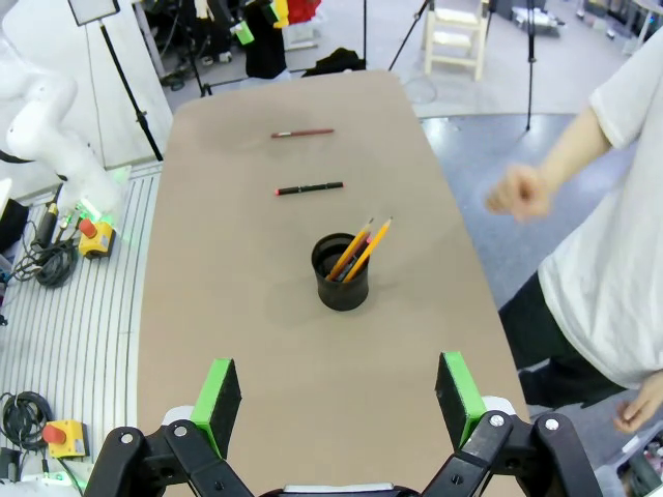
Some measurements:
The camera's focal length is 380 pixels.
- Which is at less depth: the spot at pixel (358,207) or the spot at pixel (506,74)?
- the spot at pixel (358,207)
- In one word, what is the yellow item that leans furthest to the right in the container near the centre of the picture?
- Pencil
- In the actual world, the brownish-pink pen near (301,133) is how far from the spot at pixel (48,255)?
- 77.0 centimetres
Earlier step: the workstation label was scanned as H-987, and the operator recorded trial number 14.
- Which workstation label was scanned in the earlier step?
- Label H-987
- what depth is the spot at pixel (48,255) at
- 83.2 centimetres
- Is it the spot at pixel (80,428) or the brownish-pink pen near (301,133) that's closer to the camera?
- the spot at pixel (80,428)
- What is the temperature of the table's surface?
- The temperature of the table's surface cannot be determined from the photo.
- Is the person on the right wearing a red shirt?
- No, the person's shirt is white.
